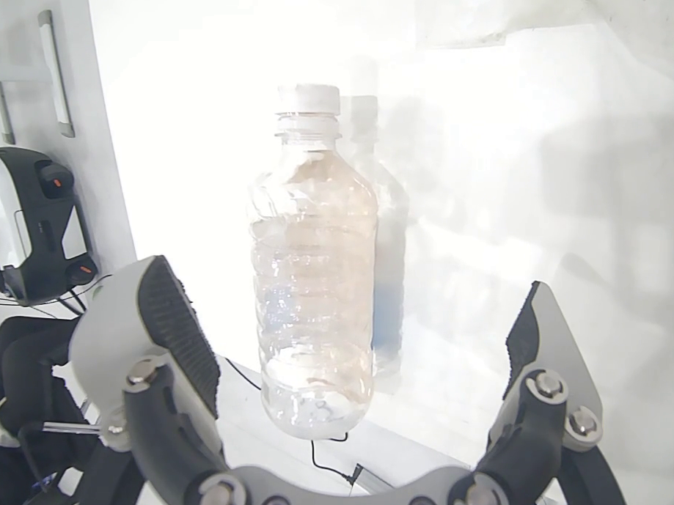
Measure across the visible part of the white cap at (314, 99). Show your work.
True size ≈ 2.6 cm
Endpoints: (279, 98), (339, 100)
Size in pixels = √((339 − 279)² + (100 − 98)²) = 60 px
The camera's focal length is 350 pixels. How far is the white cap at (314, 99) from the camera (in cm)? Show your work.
Distance from the camera = focal length × true size ÷ size in pixels = 350 × 2.6 ÷ 60 = 15.2 cm
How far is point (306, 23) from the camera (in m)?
0.178
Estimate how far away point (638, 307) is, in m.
0.146
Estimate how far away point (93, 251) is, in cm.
162.0
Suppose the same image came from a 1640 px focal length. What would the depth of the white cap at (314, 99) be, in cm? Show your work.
Distance from the camera = focal length × true size ÷ size in pixels = 1640 × 2.6 ÷ 60 = 71.1 cm
